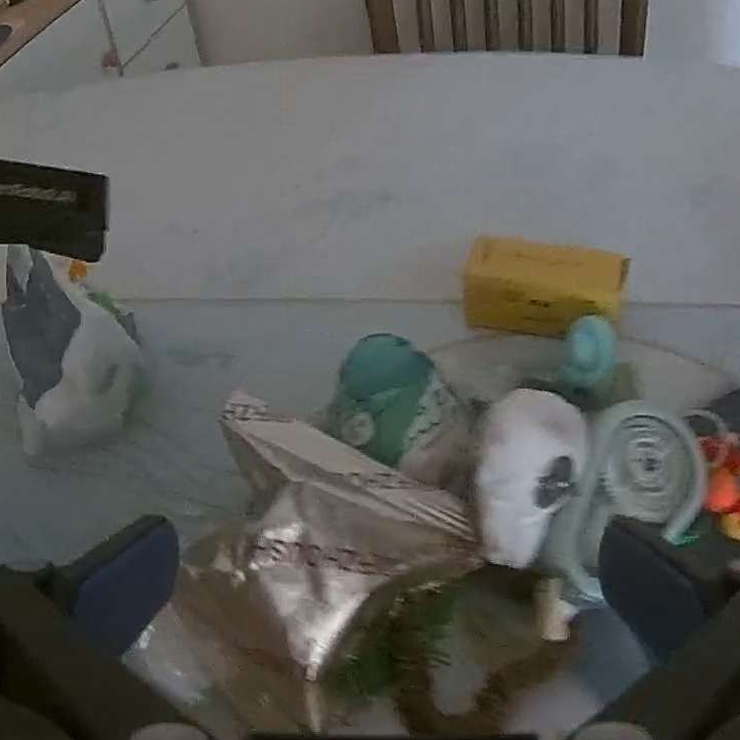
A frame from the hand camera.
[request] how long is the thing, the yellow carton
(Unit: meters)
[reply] About 0.071 m
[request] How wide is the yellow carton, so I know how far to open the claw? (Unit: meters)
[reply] About 0.042 m
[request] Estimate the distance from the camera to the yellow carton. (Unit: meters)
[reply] About 0.329 m
